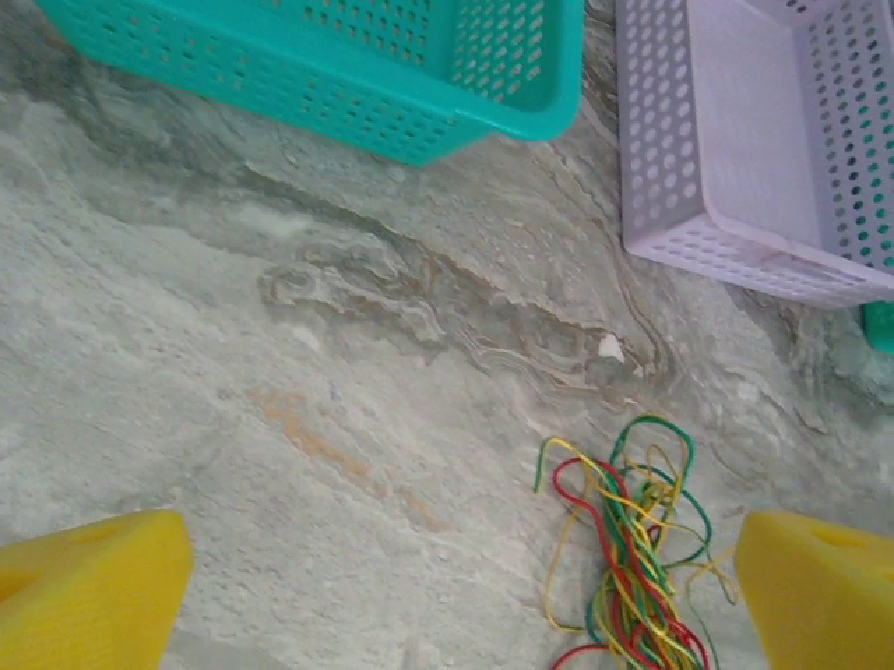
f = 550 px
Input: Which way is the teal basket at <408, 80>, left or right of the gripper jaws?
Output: Left
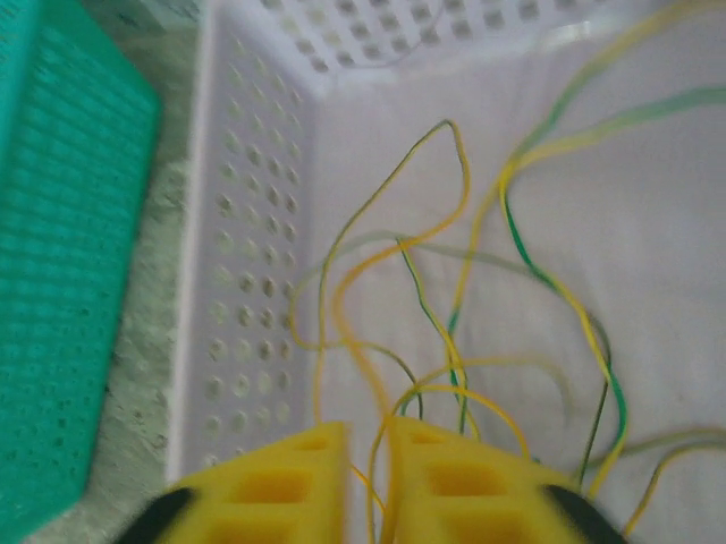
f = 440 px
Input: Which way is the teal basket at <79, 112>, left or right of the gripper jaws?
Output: Left
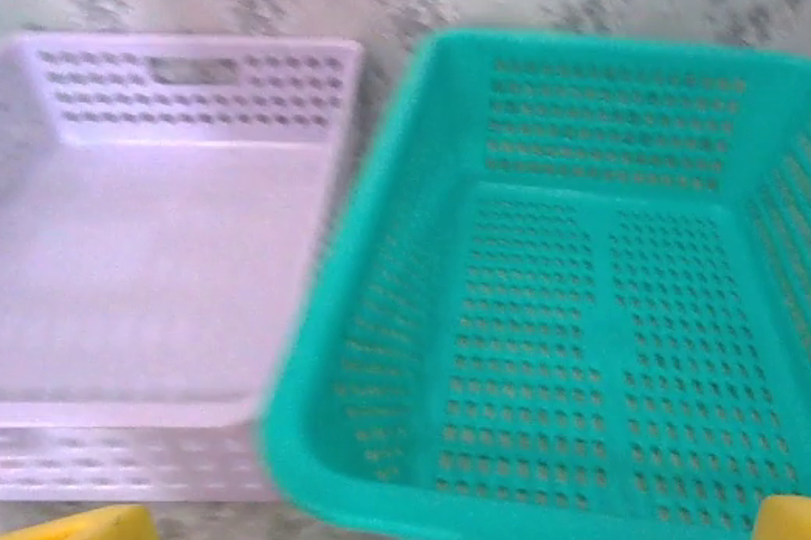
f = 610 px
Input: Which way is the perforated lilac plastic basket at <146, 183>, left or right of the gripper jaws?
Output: Left
